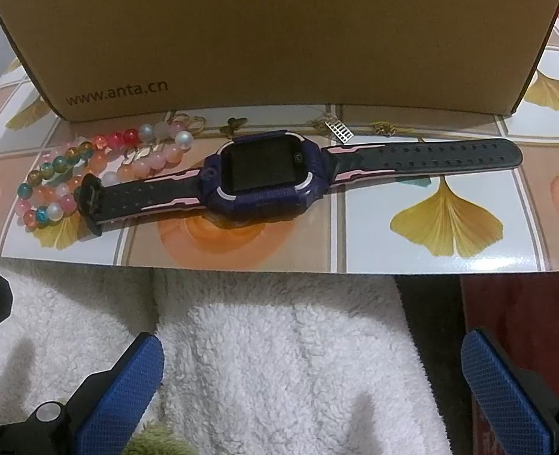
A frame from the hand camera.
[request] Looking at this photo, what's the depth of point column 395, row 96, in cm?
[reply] 17.2cm, roughly.
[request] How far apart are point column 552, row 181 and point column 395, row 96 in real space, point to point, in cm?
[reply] Approximately 9.0cm.
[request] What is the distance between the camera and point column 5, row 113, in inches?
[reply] The depth is 8.9in.
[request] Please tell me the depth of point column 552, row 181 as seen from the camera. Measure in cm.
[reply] 14.0cm, roughly.
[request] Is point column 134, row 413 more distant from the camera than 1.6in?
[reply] yes
